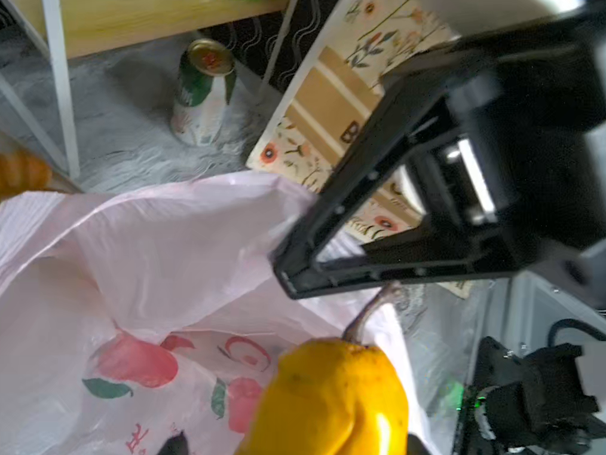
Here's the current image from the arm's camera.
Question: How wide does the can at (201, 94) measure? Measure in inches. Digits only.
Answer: 2.3

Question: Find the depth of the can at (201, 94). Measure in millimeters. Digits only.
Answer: 454

